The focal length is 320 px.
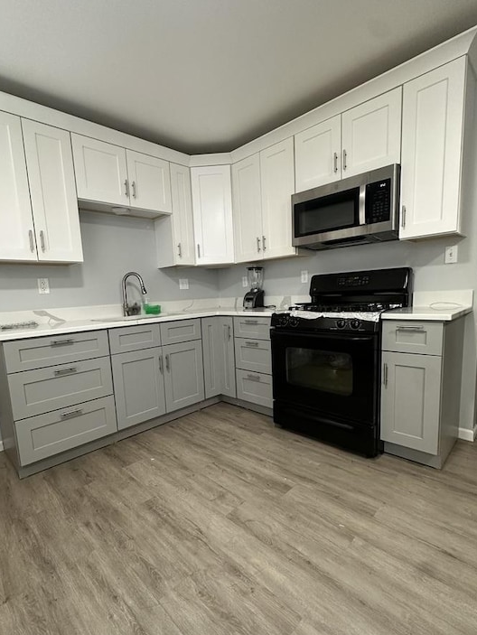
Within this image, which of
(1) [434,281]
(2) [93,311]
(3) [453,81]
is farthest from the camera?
(2) [93,311]

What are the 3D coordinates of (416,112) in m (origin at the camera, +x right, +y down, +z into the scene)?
(1.05, -1.22, 2.06)

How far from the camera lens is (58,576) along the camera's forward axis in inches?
47.4

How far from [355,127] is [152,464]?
263 centimetres

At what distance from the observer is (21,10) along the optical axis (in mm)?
1571

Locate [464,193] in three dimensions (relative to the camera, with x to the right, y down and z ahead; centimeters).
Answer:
(143, -78, 218)

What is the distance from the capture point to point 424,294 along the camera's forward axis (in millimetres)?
2364

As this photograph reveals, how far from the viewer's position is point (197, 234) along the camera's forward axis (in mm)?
3185

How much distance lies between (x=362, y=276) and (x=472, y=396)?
110 cm

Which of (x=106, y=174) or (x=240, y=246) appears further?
(x=240, y=246)

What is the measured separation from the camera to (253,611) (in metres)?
1.07

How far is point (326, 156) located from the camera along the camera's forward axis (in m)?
2.45

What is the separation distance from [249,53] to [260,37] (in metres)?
0.13

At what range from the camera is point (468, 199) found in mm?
2180

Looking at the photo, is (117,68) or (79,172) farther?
(79,172)

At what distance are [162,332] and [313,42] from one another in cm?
210

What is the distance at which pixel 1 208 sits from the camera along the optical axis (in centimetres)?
205

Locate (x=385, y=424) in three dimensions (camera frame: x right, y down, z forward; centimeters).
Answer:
(91, 67, 202)

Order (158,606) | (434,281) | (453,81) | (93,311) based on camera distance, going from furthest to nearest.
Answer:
1. (93,311)
2. (434,281)
3. (453,81)
4. (158,606)

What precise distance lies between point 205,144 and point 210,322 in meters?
1.72

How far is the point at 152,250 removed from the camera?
323 centimetres

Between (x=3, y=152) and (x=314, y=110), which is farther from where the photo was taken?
(x=314, y=110)

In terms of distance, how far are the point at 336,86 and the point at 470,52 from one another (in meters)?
0.77
